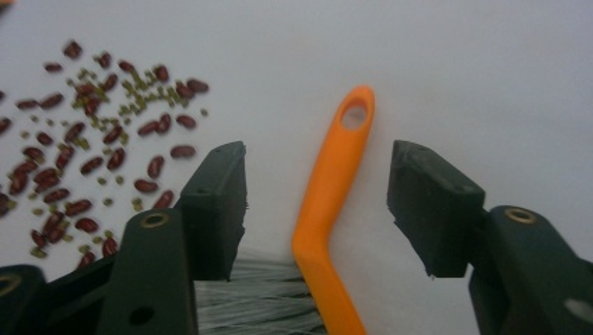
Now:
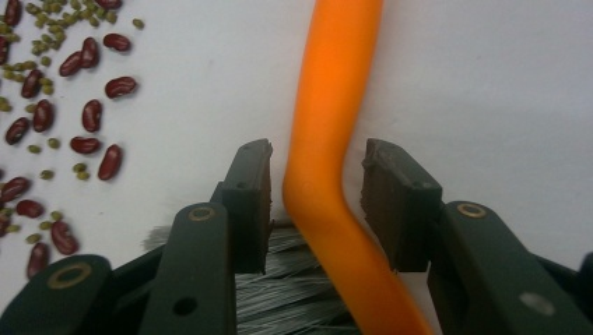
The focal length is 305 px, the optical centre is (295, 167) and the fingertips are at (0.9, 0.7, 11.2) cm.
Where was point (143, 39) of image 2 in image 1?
[205, 123]
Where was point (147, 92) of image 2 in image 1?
[201, 158]
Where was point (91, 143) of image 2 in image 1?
[151, 186]
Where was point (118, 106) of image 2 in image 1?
[177, 164]
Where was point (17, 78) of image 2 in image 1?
[100, 127]
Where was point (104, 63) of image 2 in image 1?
[172, 131]
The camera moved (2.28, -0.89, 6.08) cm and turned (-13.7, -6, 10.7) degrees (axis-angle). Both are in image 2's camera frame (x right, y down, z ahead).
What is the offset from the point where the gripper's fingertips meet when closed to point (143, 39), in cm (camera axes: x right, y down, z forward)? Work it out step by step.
In image 1: (205, 123)
Lens distortion: small
Corrected for the turn = (205, 123) rotated by (13.7, 6, -10.7) degrees = (221, 63)
Disparity in x = 221 − 143 = 78 px
Pixels from centre = 221 − 295 = -74 px
Depth = (focal length × move right − pixels from centre × move ahead) / disparity = (305 × 2.28 − (-74) × 6.08) / 78 = (695.4 − (-449.92)) / 78 = 1145.32 / 78 = 14.7 cm
Right of the camera = (x − centre x) × depth / focal length = (143 − 295) × 14.7 / 305 = -7.3 cm
Down from the camera = (y − centre y) × depth / focal length = (39 − 167) × 14.7 / 305 = -6.2 cm
From the fingertips = (right, down, depth) − fingertips = (-7.3, -6.2, 14.7) − (0.9, 0.7, 11.2) = (-8.2, -6.9, 3.5) cm
If I closed now, would that point be between the fingertips? no
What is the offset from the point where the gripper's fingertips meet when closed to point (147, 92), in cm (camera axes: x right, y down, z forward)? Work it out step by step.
In image 1: (201, 158)
Lens distortion: small
Corrected for the turn = (201, 158) rotated by (13.7, 6, -10.7) degrees = (226, 100)
Disparity in x = 226 − 147 = 79 px
Pixels from centre = 226 − 295 = -69 px
Depth = (focal length × move right − pixels from centre × move ahead) / disparity = (305 × 2.28 − (-69) × 6.08) / 79 = (695.4 − (-419.52)) / 79 = 1114.92 / 79 = 14.1 cm
Right of the camera = (x − centre x) × depth / focal length = (147 − 295) × 14.1 / 305 = -6.8 cm
Down from the camera = (y − centre y) × depth / focal length = (92 − 167) × 14.1 / 305 = -3.5 cm
From the fingertips = (right, down, depth) − fingertips = (-6.8, -3.5, 14.1) − (0.9, 0.7, 11.2) = (-7.7, -4.2, 2.9) cm
If I closed now, would that point be between the fingertips? no
